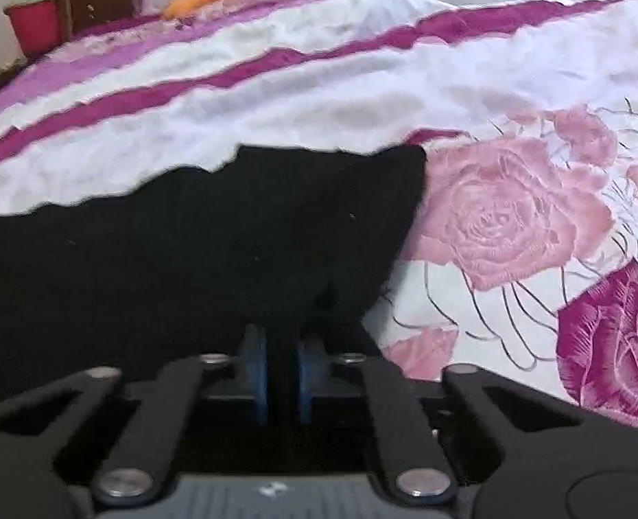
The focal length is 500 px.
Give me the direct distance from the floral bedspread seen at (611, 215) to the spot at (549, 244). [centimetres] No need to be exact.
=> 4 cm
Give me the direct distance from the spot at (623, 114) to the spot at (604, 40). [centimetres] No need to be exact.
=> 14 cm
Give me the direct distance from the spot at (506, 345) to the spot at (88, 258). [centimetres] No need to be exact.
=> 23 cm
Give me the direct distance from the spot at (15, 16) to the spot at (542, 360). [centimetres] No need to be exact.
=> 230 cm
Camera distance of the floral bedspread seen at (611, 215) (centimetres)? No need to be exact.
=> 22 cm
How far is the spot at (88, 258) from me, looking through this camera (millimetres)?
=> 279 mm
